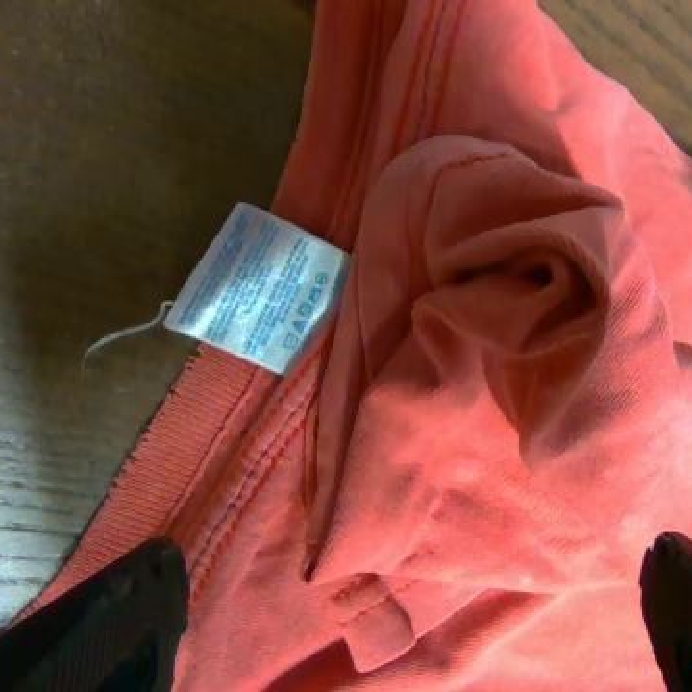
**Question:** Which direction and how far sideways to align the fingertips with the fabric at (606, 371)? (Unit: centimetres) Format: JSON Count left as positive.
**Answer:** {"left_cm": -4.1}

**Question:** Which direction and how far sideways to align the fingertips with the white label? (Unit: centimetres) Format: JSON Positive means left.
**Answer:** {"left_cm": 3.3}

**Question:** End effector frame, image vertical: up or down toward the white label? Format: JSON
**Answer:** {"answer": "up"}

**Question:** What vertical offset, in the gripper frame, lies between the fabric at (606, 371) and the gripper's approach axis? (Unit: centimetres) Format: JSON Positive means up.
**Answer:** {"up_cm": 1.0}

